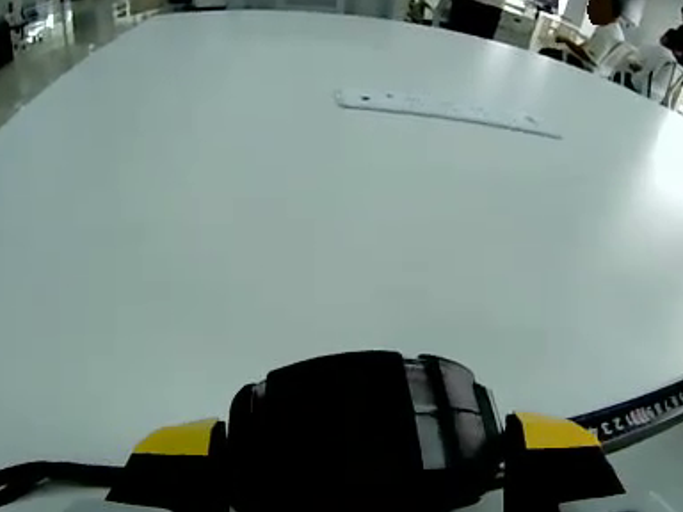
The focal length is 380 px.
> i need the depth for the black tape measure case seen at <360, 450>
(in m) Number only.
0.073
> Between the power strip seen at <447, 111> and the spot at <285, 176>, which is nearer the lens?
spot at <285, 176>
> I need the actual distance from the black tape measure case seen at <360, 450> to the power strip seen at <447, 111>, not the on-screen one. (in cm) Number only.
37.8
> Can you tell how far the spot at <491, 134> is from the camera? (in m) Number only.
0.353
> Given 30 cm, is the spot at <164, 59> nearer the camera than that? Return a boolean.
False
